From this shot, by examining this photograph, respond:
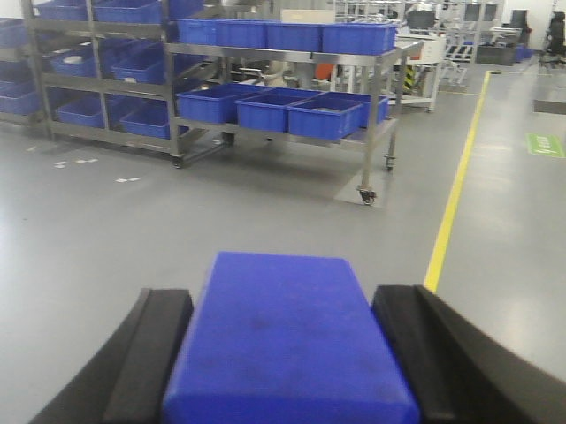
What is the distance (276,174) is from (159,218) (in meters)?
0.931

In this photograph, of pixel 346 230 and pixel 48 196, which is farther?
pixel 48 196

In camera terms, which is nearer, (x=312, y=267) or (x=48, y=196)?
(x=312, y=267)

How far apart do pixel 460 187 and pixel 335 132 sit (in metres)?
0.950

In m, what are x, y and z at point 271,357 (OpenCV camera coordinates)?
(-0.002, 0.030, 0.082)

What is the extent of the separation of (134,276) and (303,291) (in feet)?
6.461

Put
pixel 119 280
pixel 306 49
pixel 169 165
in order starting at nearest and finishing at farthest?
pixel 119 280, pixel 306 49, pixel 169 165

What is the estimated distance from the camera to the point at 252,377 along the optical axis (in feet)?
0.252

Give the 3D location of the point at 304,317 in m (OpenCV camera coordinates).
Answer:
(0.005, 0.026, 0.095)

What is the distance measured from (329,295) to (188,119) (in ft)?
9.876

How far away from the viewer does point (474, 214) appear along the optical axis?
2476mm

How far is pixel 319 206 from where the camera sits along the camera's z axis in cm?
258.8

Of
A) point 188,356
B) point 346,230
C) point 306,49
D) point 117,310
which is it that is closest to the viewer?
point 188,356

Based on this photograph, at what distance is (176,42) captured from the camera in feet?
9.603

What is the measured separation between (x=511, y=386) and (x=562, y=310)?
1.985 meters

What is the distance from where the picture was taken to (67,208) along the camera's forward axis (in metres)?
2.575

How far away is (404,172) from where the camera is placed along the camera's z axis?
3057mm

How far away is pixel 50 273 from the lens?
1.959 metres

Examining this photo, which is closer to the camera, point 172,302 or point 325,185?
point 172,302

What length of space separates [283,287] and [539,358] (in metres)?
1.709

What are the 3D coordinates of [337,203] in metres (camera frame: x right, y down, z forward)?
(0.334, 0.039, 2.624)

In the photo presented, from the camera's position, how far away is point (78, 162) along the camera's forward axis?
3.292 meters

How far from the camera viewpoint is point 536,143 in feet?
11.875
